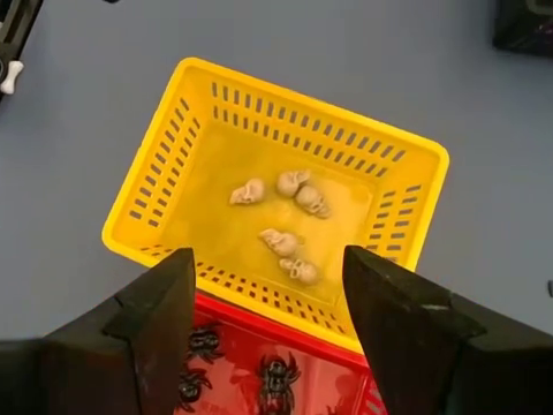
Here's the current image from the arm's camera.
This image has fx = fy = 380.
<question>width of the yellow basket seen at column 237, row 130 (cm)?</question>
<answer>15.0 cm.</answer>
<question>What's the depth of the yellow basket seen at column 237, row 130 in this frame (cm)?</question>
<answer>25.2 cm.</answer>
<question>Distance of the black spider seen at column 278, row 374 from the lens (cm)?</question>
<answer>22.8 cm.</answer>
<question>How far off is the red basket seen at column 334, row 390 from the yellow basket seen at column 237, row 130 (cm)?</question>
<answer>17.4 cm.</answer>
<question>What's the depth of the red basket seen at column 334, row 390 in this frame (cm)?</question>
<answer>22.7 cm.</answer>
